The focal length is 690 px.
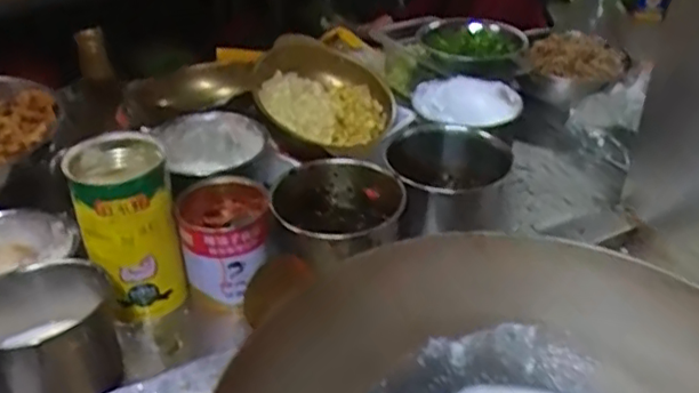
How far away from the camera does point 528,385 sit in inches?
24.94

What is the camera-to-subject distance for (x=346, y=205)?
84.6 centimetres

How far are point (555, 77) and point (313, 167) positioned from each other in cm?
43.7

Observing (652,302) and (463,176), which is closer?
(652,302)

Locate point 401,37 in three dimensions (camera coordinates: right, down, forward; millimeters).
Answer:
(82, -250, 1078)

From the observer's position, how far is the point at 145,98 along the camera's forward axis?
101.2 centimetres

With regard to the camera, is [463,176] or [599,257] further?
[463,176]

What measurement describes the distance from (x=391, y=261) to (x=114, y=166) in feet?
1.077

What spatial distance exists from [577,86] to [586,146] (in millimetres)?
122

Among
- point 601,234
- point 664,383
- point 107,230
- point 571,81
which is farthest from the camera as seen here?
point 571,81

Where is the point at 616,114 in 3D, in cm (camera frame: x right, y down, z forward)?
(37.8, -11.6, 97.4)

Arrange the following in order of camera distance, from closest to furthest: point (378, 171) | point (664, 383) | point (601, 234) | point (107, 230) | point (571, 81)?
point (664, 383) < point (107, 230) < point (378, 171) < point (601, 234) < point (571, 81)

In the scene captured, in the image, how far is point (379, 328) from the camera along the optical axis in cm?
60.7

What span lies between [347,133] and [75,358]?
0.443 metres

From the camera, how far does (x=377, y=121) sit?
94.4 centimetres

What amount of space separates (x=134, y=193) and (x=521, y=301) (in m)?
0.387

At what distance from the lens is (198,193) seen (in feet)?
2.476

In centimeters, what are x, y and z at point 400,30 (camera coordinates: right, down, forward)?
(7.9, -25.8, 106.8)

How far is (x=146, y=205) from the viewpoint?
0.682 metres

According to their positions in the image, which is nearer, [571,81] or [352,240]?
[352,240]

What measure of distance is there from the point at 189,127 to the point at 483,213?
14.97 inches

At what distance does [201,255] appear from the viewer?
2.352ft

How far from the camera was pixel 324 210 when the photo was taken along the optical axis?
0.797 m
